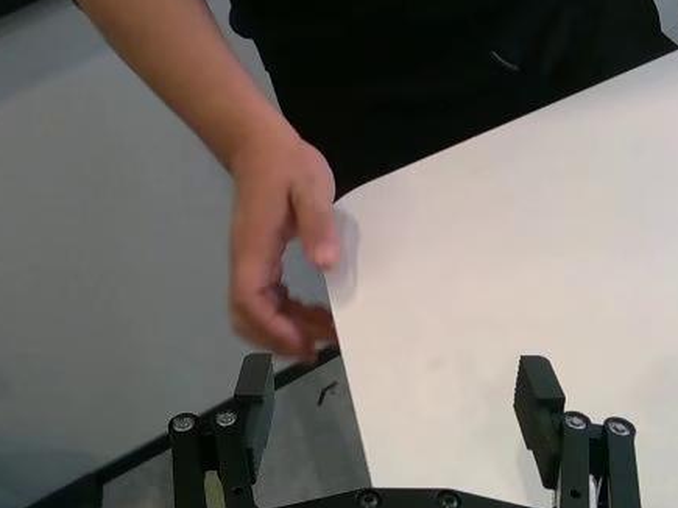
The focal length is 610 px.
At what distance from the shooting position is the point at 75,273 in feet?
4.234

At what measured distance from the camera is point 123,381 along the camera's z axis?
145.4cm

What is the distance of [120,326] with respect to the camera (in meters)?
1.383

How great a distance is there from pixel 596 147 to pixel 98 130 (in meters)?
1.009

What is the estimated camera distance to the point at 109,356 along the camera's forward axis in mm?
1411

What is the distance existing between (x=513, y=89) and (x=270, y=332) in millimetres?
361

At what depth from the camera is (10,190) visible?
1167mm

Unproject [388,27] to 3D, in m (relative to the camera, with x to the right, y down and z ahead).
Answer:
(0.044, -0.200, 0.526)

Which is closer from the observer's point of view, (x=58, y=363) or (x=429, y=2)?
(x=429, y=2)

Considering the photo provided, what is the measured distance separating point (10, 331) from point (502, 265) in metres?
1.261

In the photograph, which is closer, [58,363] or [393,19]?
[393,19]

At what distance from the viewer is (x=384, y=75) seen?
1.850ft

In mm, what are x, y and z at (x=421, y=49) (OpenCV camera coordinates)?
(75, -186, 543)

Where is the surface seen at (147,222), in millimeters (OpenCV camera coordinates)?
(-397, -68, 1280)

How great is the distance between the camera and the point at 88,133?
115.6 cm

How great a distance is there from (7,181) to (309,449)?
82.2 centimetres

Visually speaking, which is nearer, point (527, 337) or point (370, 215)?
point (527, 337)

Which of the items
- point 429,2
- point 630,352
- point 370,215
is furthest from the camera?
point 429,2

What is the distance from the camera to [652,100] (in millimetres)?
395

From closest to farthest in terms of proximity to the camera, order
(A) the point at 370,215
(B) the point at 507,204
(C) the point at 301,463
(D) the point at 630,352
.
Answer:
(D) the point at 630,352
(B) the point at 507,204
(A) the point at 370,215
(C) the point at 301,463

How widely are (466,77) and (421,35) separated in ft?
0.201

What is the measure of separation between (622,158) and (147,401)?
1.364 meters

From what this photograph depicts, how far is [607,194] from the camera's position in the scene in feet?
1.127
